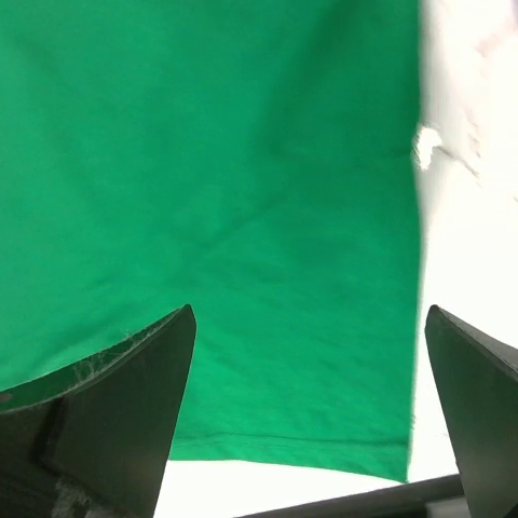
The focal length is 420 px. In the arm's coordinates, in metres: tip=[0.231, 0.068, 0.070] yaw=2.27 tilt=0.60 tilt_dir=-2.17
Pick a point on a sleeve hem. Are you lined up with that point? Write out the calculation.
Sleeve hem: pixel (295, 442)
Going straight down, the gripper lands at: (331, 268)
Gap right in the image ≈ -0.020 m
Gap up in the image ≈ -0.108 m
Image right, in the arm's axes = (cos(yaw), sin(yaw)) = (cos(2.27), sin(2.27)) = (-0.644, 0.765)
Image up, in the arm's axes = (-sin(yaw), cos(yaw)) = (-0.765, -0.644)
Move = gap right · image right + gap up · image up = -0.020 · (-0.644, 0.765) + (-0.108) · (-0.765, -0.644) = (0.096, 0.054) m
Goal = tip + move = (0.231, 0.068) + (0.096, 0.054) = (0.327, 0.122) m
Length of the move = √(0.096² + 0.054²) = 0.110 m
Lined up (within 0.02 m)? 0.110 ≥ 0.02, so no
